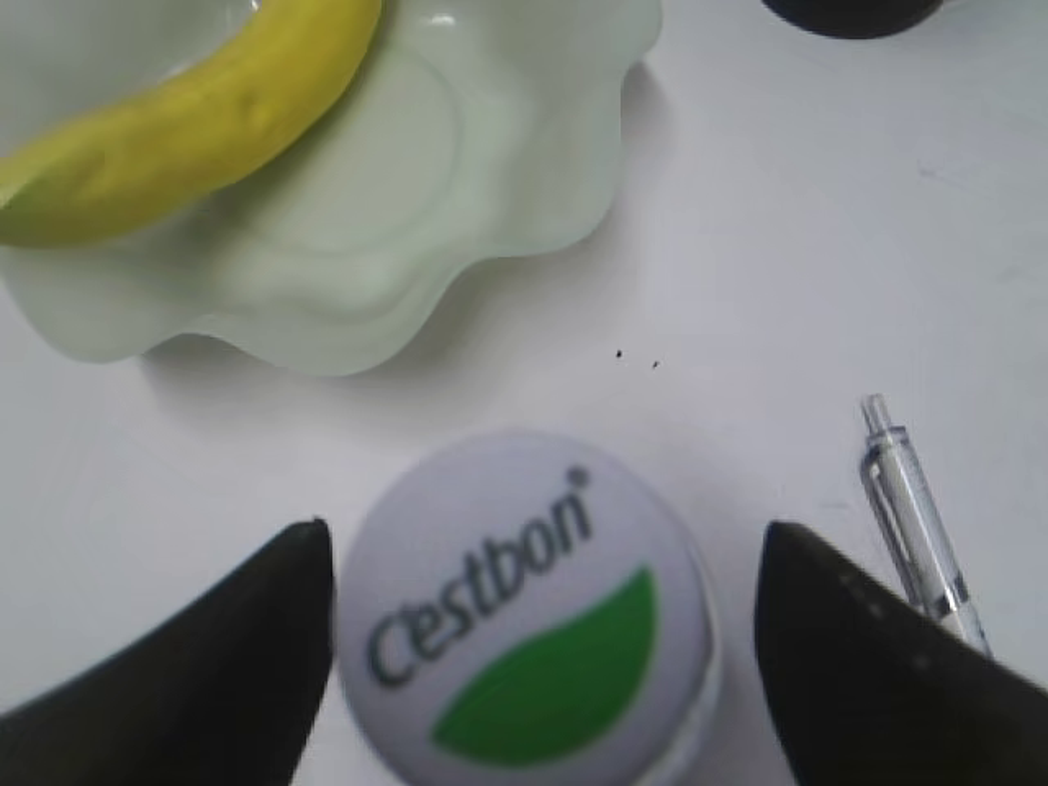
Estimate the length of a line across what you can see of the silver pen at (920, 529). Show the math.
Real size ≈ 1.9 cm
Opposite edges: (884, 543), (942, 521)
Size in the image = √((942 - 884)² + (543 - 521)²) = 62 px
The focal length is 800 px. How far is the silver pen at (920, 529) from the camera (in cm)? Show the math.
Distance = focal length × real size / size in the image = 800 × 1.9 / 62 = 24.5 cm
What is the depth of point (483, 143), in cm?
28.4
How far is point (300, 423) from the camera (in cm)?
25.6
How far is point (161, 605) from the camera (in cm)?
24.0
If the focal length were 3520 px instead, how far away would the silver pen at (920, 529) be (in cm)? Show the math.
Distance = focal length × real size / size in the image = 3520 × 1.9 / 62 = 107.9 cm
